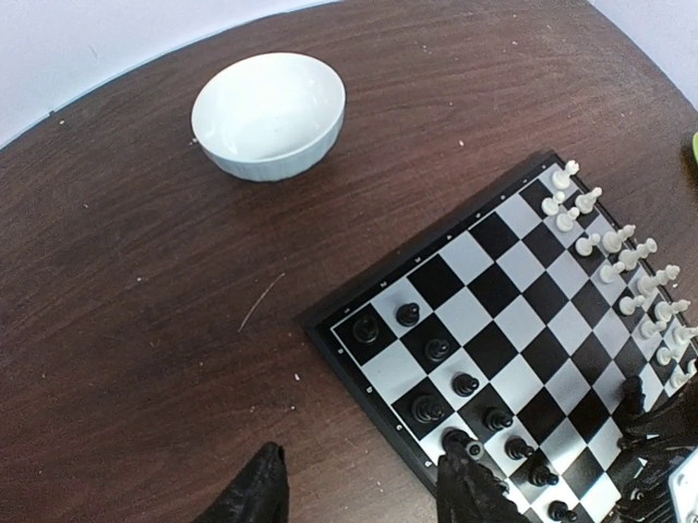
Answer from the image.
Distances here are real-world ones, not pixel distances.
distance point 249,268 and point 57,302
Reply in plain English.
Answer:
Straight line: 0.189m.
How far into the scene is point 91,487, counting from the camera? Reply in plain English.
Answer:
Close to 0.203m.
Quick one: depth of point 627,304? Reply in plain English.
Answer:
It's 0.252m away.
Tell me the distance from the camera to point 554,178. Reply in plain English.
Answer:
The camera is 0.292m from point 554,178.
